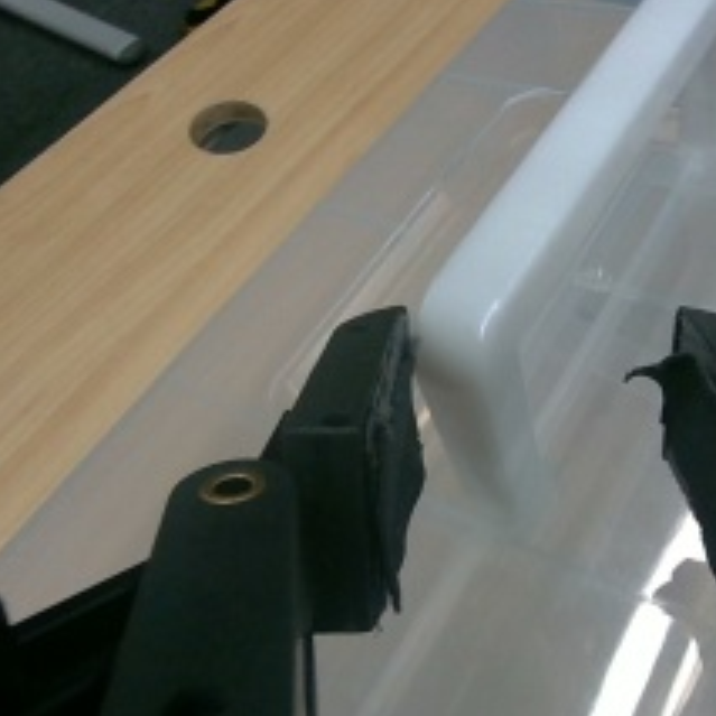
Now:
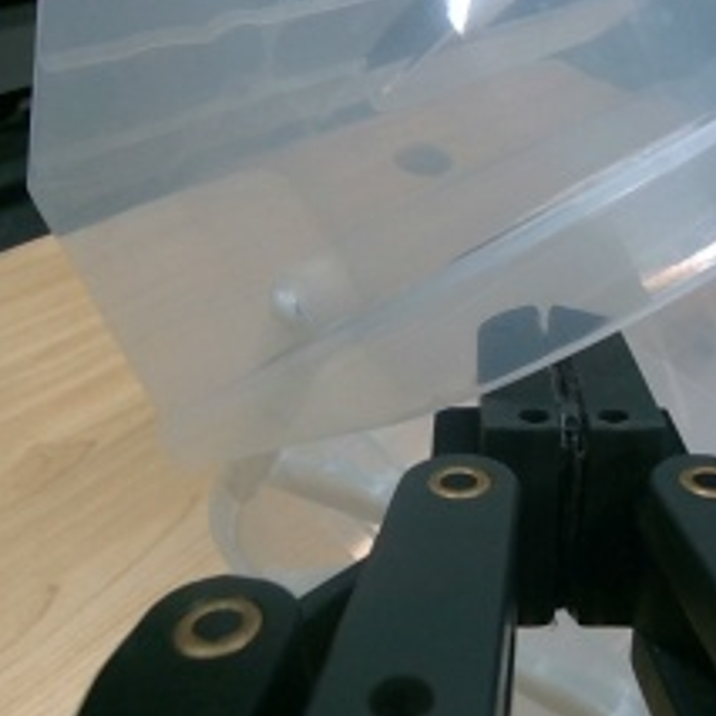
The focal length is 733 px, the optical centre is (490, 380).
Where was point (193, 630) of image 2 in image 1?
on the gripper
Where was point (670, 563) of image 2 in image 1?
on the gripper
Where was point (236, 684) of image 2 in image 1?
on the gripper
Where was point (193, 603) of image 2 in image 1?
on the gripper
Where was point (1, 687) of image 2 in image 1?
out of view
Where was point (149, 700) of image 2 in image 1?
on the gripper
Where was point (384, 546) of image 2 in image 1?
on the gripper
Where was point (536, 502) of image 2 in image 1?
on the gripper
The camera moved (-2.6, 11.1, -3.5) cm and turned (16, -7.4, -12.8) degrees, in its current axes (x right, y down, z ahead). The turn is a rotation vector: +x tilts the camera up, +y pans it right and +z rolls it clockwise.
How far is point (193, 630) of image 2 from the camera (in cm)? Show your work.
Same point in image 1: it moves with the camera, so can't triangulate
Estimated depth ≈ 6.0 cm
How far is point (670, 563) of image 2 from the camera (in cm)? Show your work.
Same point in image 1: it moves with the camera, so can't triangulate
Estimated depth ≈ 7.2 cm
